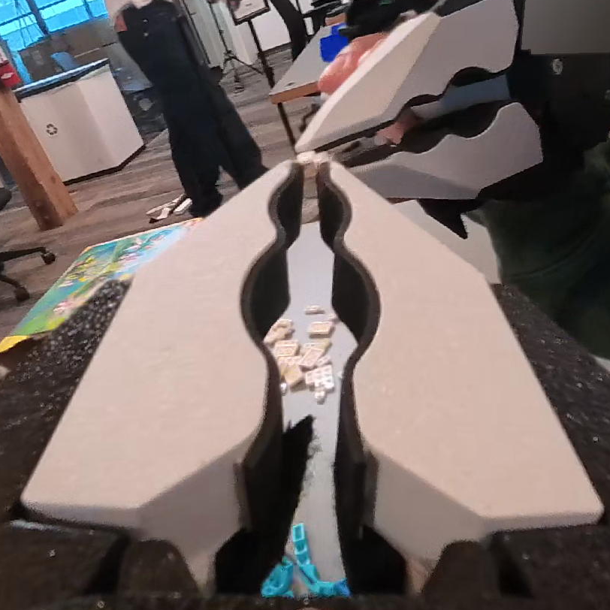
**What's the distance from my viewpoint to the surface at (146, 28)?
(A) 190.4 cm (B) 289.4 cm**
(A)

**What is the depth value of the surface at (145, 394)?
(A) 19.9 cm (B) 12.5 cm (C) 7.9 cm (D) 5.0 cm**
(C)

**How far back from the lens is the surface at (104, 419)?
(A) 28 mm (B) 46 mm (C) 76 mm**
(C)

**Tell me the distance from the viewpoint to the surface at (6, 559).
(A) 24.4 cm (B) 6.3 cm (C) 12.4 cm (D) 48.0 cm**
(B)

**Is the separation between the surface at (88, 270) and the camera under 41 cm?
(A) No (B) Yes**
(A)

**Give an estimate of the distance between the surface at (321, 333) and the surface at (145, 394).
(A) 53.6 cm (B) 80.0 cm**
(A)

